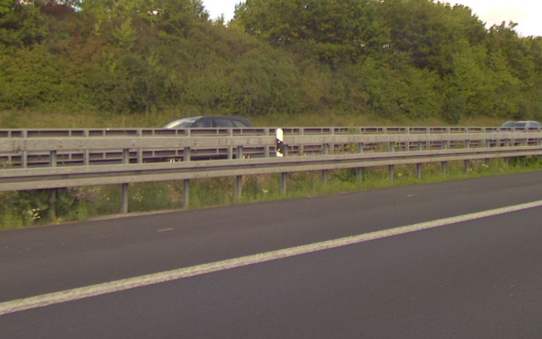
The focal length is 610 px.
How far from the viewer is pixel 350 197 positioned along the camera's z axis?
12.1 m

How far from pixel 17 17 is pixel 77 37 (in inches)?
151

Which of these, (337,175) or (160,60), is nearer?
(337,175)

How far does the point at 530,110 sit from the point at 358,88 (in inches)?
1069

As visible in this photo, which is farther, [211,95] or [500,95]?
[500,95]

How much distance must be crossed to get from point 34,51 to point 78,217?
100 ft

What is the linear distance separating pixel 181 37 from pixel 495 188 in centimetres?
3490

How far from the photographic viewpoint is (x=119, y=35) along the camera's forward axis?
40275 mm

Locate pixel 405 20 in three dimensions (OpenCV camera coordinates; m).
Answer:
(13.00, -13.98, 60.06)

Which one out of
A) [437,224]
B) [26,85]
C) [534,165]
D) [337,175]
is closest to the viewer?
[437,224]

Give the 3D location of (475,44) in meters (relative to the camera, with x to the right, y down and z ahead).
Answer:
(20.99, -12.42, 64.51)

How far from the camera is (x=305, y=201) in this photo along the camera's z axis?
11.3m

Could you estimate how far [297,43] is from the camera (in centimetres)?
5352

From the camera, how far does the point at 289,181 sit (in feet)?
50.2

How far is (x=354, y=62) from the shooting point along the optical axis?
56.3 meters

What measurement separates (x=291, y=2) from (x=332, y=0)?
358cm

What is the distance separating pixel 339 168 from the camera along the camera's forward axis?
665 inches

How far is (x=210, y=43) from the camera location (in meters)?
46.6

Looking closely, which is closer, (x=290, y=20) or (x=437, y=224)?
(x=437, y=224)

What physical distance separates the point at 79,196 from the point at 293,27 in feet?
153

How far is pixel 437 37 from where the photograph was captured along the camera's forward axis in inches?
2329

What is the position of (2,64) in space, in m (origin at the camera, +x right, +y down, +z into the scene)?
(-15.71, -5.90, 34.58)

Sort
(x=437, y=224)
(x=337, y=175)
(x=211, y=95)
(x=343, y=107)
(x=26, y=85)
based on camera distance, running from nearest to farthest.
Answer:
(x=437, y=224) → (x=337, y=175) → (x=26, y=85) → (x=211, y=95) → (x=343, y=107)
